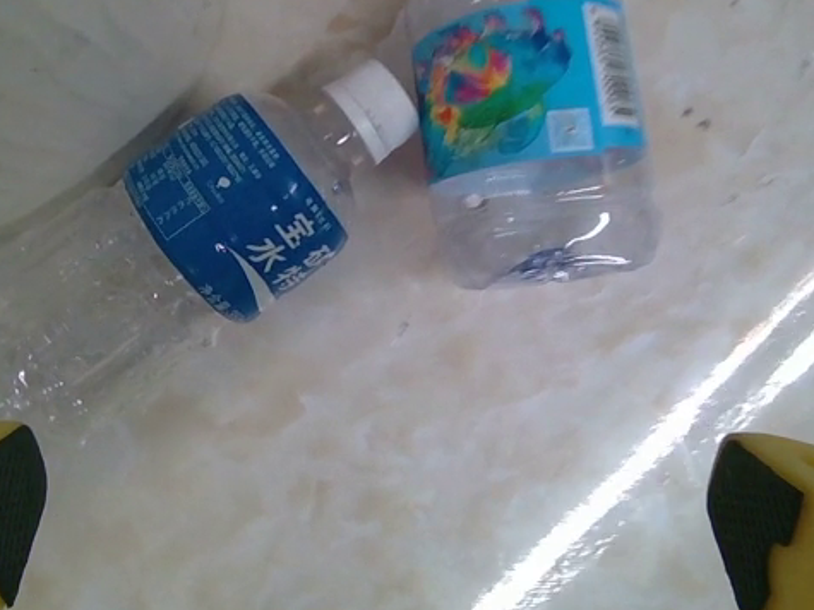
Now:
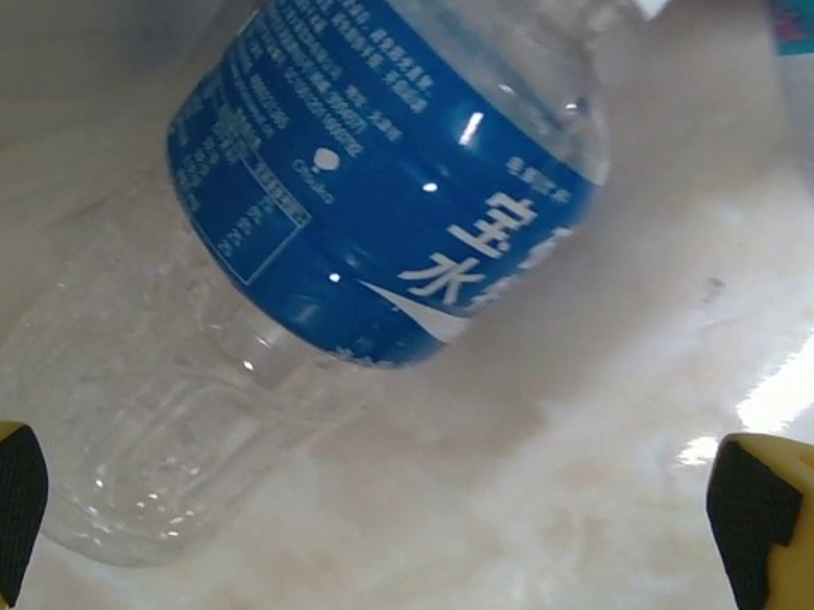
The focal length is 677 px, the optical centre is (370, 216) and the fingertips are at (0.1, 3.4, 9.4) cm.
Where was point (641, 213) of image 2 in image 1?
[369, 280]
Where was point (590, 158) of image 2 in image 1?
[342, 215]
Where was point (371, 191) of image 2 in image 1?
[243, 199]
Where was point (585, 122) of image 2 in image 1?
[342, 196]
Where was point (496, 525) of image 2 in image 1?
[259, 490]
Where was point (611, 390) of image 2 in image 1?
[343, 388]
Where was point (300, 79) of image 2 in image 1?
[218, 146]
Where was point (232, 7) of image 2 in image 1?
[160, 120]
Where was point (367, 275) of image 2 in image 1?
[231, 244]
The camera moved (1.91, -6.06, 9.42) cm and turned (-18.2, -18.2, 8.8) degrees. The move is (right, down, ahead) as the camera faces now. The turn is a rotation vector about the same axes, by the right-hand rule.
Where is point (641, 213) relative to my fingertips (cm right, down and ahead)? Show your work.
Match in image 1: (369, 280)
Lens distortion: small
Without the rotation = (369, 280) rotated by (18.2, 18.2, -8.8) degrees = (588, 40)
Disparity in y = 40 - 213 = -173 px
Pixels from centre = 40 - 216 = -176 px
Depth = (focal length × move down - pixels from centre × move ahead) / disparity = (677 × (-6.06) - (-176) × 9.42) / (-173) = (-4102.62 - (-1657.92)) / (-173) = -2444.7 / (-173) = 14.1 cm
Right of the camera = (x - centre x) × depth / focal length = (641 - 370) × 14.1 / 677 = 5.6 cm
Down from the camera = (y - centre y) × depth / focal length = (213 - 216) × 14.1 / 677 = -0.1 cm
From the fingertips = (right, down, depth) - fingertips = (5.6, -0.1, 14.1) - (0.1, 3.4, 9.4) = (5.5, -3.5, 4.7) cm
If I closed now, would that point be between the fingertips? no
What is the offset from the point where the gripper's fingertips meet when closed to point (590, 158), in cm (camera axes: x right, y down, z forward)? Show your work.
Match in image 1: (342, 215)
Lens distortion: small
Without the rotation = (342, 215) rotated by (18.2, 18.2, -8.8) degrees = (550, -26)
Disparity in y = -26 - 158 = -184 px
Pixels from centre = -26 - 216 = -242 px
Depth = (focal length × move down - pixels from centre × move ahead) / disparity = (677 × (-6.06) - (-242) × 9.42) / (-184) = (-4102.62 - (-2279.64)) / (-184) = -1822.98 / (-184) = 9.9 cm
Right of the camera = (x - centre x) × depth / focal length = (590 - 370) × 9.9 / 677 = 3.2 cm
Down from the camera = (y - centre y) × depth / focal length = (158 - 216) × 9.9 / 677 = -0.8 cm
From the fingertips = (right, down, depth) - fingertips = (3.2, -0.8, 9.9) - (0.1, 3.4, 9.4) = (3.1, -4.2, 0.5) cm
If I closed now, would that point be between the fingertips? no
